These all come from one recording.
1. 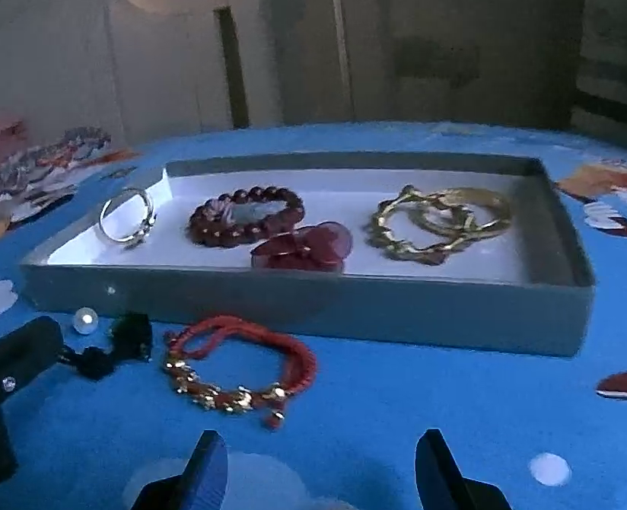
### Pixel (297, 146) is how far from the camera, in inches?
19.7

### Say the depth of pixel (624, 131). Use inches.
22.9

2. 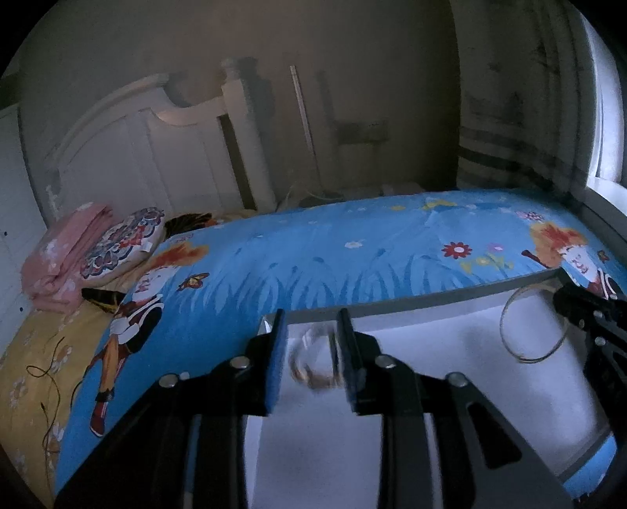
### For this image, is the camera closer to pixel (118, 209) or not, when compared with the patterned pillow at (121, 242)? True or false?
False

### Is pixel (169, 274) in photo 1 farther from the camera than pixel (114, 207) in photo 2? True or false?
False

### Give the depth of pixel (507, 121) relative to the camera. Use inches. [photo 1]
36.9

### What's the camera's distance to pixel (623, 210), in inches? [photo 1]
11.6

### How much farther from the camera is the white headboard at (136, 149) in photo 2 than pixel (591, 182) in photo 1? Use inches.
14.7

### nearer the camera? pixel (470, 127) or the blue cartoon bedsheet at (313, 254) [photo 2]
blue cartoon bedsheet at (313, 254)

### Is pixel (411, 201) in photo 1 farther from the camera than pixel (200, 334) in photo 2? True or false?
True

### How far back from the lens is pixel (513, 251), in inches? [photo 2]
8.9

